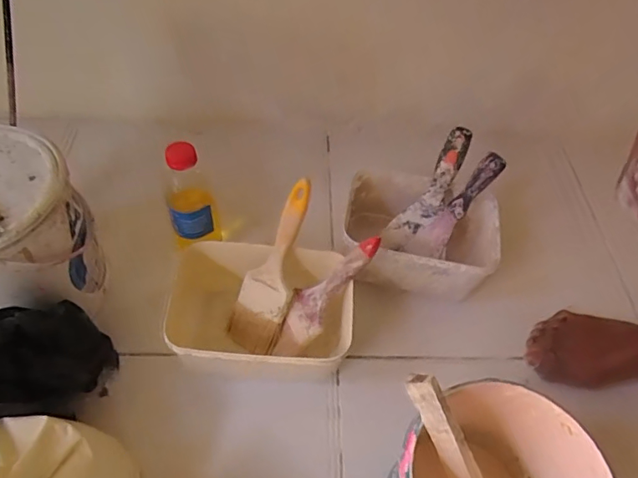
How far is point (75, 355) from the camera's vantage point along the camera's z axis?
1.682ft

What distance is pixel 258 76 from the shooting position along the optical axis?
741mm

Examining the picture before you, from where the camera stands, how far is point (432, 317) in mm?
633

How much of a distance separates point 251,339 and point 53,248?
0.766ft

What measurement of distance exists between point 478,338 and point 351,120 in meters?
0.415

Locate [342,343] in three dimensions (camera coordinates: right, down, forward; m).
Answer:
(0.026, 0.114, 0.538)

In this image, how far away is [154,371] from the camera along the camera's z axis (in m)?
0.568

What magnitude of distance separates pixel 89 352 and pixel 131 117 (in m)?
0.399

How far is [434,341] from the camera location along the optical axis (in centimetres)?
61.5

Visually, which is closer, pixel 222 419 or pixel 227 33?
pixel 222 419

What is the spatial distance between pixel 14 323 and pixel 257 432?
26.9cm

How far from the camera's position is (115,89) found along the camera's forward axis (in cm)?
71.6

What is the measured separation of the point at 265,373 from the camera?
0.570 m

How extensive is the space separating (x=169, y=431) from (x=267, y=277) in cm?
19.6

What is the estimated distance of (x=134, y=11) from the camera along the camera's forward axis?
0.566 meters

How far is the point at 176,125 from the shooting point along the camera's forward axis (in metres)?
0.813

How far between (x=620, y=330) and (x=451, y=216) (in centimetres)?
23.8

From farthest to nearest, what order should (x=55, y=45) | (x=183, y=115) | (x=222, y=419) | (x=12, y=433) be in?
1. (x=183, y=115)
2. (x=55, y=45)
3. (x=222, y=419)
4. (x=12, y=433)

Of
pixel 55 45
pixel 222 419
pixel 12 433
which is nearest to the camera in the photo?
pixel 12 433

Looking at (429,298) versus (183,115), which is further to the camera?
(183,115)

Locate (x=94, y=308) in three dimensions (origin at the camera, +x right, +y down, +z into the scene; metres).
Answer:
(-0.283, 0.088, 0.623)

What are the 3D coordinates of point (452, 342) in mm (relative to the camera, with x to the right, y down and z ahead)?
(166, 128, 614)

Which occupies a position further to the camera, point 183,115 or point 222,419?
point 183,115
